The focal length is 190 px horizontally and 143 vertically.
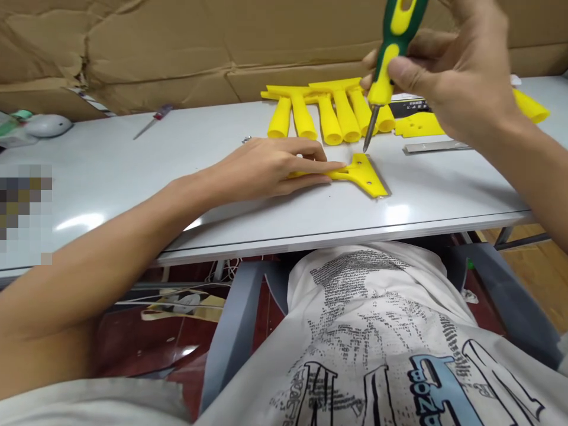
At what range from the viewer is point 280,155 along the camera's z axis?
0.616 feet

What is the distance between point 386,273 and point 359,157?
0.891 feet

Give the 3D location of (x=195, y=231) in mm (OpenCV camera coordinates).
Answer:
(-96, 29, 275)

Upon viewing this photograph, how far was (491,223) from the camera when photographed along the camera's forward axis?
0.155 m

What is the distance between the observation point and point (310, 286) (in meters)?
0.411

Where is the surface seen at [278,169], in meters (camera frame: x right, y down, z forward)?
(-0.003, -0.056, 0.193)

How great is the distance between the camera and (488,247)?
28.4 cm

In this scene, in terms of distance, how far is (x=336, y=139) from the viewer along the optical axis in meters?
0.271

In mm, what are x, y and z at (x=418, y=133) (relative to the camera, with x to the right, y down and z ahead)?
(197, -162, 235)

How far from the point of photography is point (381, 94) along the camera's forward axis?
0.503 ft

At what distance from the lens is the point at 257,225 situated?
0.254 m

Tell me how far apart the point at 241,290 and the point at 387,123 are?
0.470m

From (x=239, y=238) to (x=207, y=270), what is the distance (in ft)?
3.501

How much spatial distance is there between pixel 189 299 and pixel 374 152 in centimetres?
104.3

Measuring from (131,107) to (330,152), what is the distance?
0.428 metres

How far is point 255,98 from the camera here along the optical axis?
15.94 inches

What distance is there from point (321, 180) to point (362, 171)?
2.23 inches

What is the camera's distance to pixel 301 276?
42.5cm
